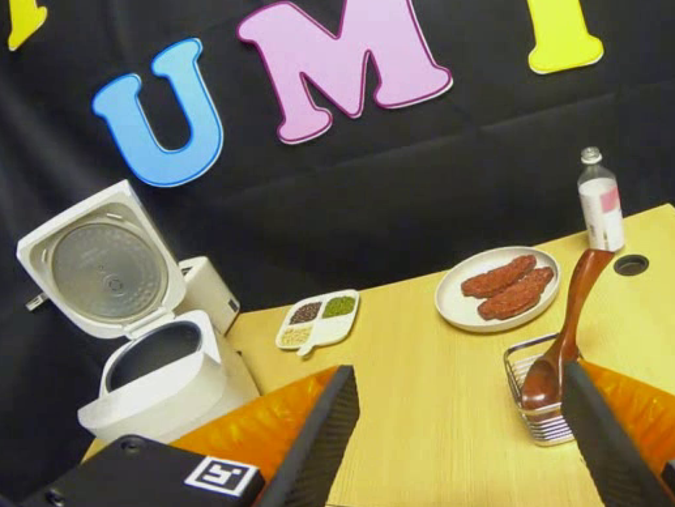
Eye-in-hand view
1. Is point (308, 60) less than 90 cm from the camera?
yes
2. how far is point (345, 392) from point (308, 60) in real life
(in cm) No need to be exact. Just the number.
71
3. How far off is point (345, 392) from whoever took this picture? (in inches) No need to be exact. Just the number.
6
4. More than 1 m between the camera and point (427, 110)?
no
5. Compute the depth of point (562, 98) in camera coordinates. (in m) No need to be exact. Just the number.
0.64
